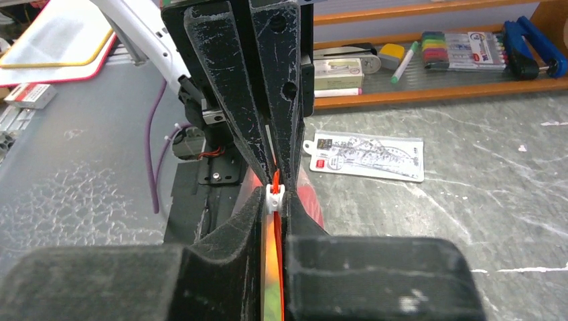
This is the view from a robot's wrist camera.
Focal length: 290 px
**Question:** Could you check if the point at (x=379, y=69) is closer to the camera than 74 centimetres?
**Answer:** Yes.

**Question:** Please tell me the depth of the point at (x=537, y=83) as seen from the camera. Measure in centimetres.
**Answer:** About 49 centimetres.

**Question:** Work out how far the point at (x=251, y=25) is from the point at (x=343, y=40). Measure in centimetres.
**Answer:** About 53 centimetres.

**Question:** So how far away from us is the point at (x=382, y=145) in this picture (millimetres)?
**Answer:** About 480 millimetres.

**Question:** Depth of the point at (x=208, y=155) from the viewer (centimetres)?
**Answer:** About 50 centimetres.

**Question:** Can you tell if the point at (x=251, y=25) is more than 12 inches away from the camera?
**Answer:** No.

